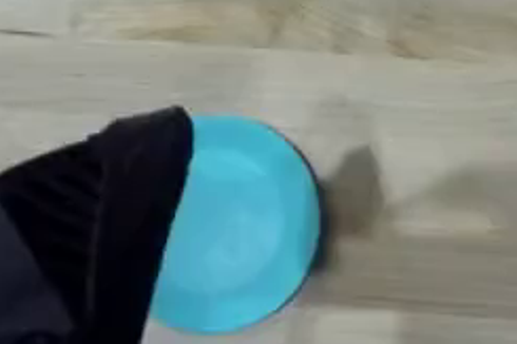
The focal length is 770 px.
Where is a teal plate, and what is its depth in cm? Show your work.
Position in the image: (241, 243)
Endpoints: (221, 332), (267, 128)
Span in pixels = √((267 - 221)² + (332 - 128)²) = 209 px
Actual span ≈ 10.9 cm
Depth = focal length × actual span / span in pixels = 770 × 10.9 / 209 = 40.2 cm
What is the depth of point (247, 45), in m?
0.441
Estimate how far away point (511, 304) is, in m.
0.406
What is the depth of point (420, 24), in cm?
43.9
